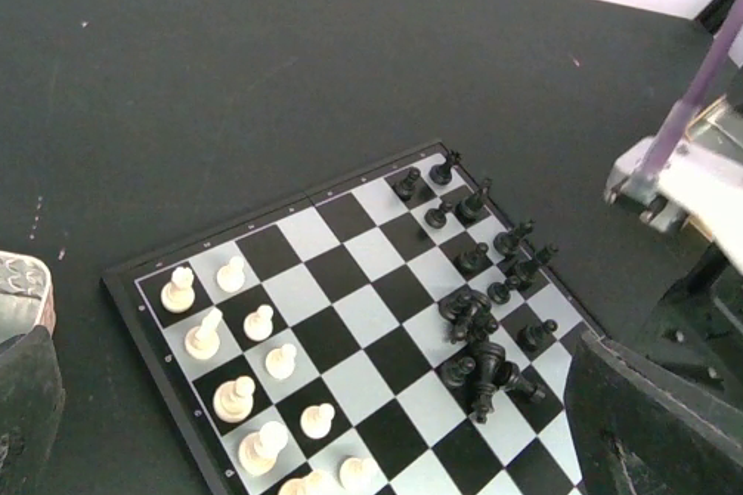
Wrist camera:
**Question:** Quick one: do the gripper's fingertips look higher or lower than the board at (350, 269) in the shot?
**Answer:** Lower.

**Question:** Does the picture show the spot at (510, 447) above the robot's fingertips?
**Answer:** No.

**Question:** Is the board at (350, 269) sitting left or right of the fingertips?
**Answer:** Right.

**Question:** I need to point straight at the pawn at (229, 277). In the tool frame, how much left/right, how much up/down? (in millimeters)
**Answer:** 51 millimeters to the left, 127 millimeters down.

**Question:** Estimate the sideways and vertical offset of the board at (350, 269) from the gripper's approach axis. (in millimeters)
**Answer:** 20 millimeters to the right, 144 millimeters down.

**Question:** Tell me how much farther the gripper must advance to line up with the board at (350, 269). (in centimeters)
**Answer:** 23.2 centimeters.

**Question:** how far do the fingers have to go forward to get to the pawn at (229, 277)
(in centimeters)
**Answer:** 19.9 centimeters.

